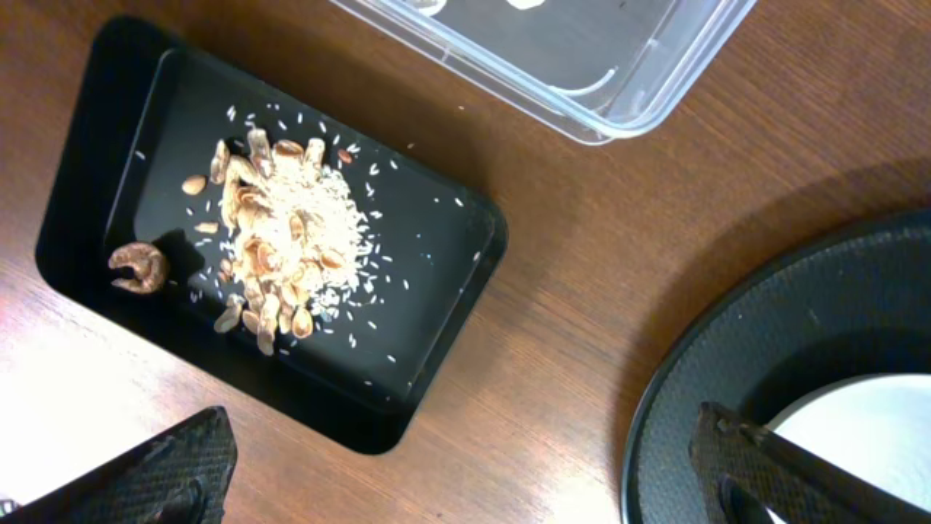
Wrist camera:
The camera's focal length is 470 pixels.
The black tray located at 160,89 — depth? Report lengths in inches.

12.1

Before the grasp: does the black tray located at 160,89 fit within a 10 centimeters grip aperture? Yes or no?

No.

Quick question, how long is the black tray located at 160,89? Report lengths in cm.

27.1

